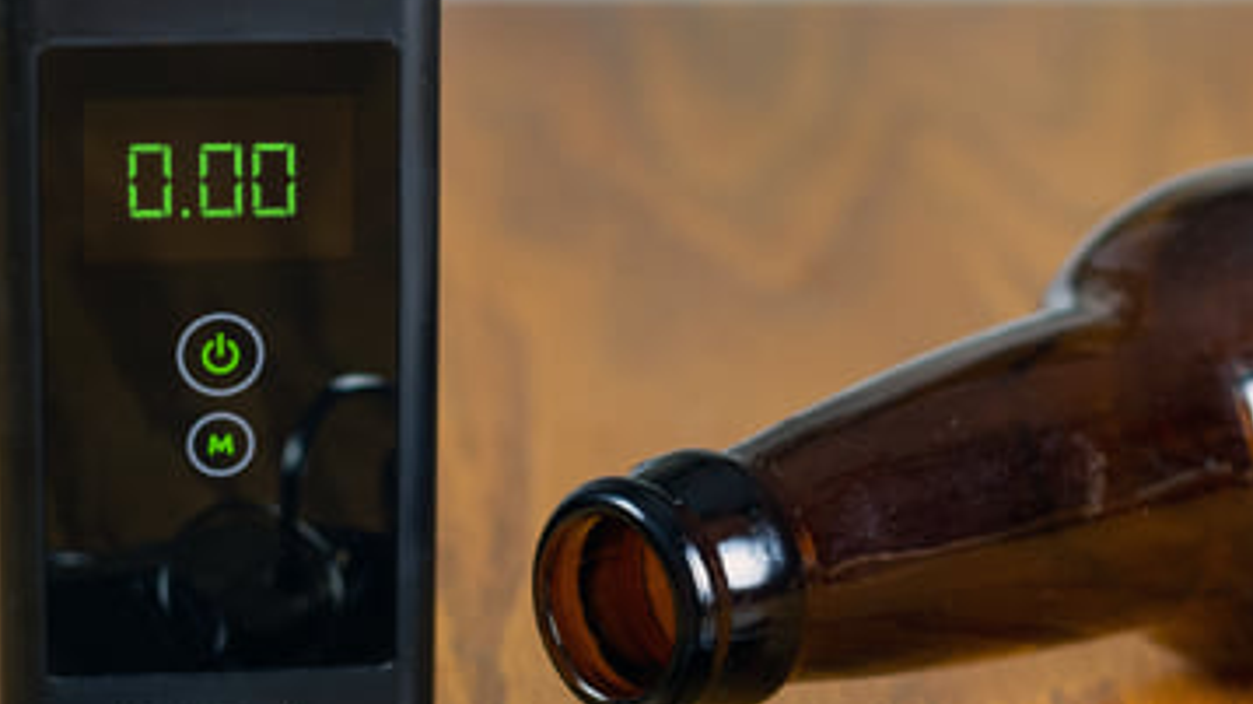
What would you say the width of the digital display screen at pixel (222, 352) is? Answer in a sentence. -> Side to side, the width of the digital display screen at pixel (222, 352) is about 0.042 m.
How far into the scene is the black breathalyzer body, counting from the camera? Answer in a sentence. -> The camera sees the black breathalyzer body at a depth of 0.527 m.
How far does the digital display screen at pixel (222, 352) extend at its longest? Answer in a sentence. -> The longest measurement of the digital display screen at pixel (222, 352) is around 0.074 m.
